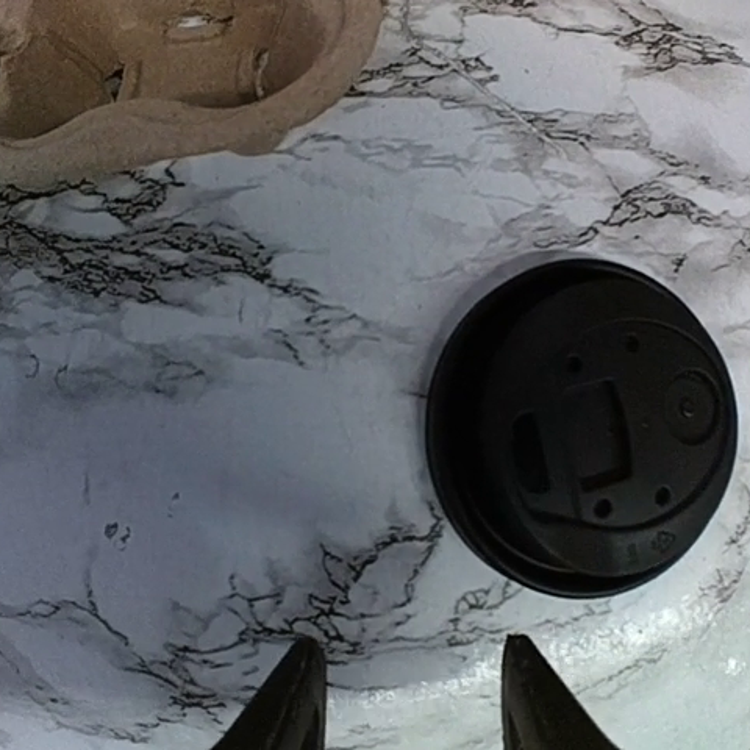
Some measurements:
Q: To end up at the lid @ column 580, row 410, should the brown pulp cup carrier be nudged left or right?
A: right
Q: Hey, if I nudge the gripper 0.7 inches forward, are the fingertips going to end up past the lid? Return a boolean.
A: false
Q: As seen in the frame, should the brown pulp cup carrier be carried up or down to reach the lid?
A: down
